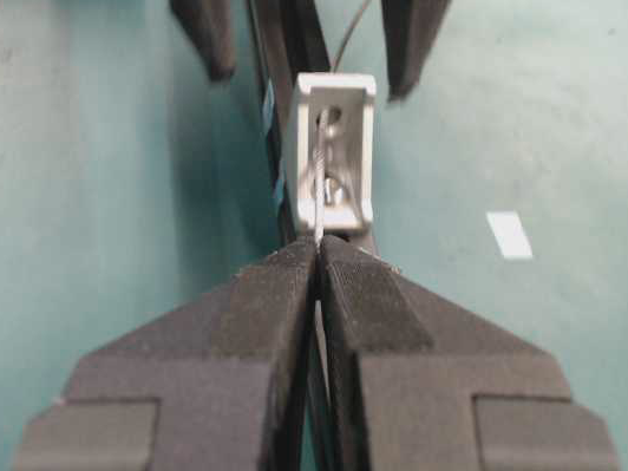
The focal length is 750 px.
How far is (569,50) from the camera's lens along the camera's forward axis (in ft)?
1.013

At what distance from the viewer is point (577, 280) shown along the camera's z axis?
23.6 centimetres

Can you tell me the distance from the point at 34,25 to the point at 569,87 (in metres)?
0.202

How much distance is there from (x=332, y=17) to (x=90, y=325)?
6.40 inches

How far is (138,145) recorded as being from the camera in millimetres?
240

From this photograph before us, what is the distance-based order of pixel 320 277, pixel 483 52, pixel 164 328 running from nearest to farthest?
pixel 164 328, pixel 320 277, pixel 483 52

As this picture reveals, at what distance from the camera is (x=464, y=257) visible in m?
0.235

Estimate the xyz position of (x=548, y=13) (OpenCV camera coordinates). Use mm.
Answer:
(100, -95, 322)

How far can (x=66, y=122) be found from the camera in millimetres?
241

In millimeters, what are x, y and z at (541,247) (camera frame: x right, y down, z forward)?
(73, 4, 242)

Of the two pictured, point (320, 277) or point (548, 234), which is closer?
point (320, 277)

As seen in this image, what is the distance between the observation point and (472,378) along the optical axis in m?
0.089

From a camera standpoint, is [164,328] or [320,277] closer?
[164,328]

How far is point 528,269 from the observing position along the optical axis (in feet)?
0.774

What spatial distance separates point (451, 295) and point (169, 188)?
92mm

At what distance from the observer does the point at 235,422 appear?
0.258 ft

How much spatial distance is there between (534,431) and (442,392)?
0.043 feet

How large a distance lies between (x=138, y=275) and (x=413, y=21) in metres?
0.101

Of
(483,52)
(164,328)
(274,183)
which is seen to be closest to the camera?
(164,328)

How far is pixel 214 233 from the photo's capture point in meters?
0.224

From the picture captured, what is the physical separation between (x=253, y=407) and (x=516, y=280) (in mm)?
167

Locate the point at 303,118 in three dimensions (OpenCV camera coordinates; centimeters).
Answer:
(-0.2, -2.8, 18.0)
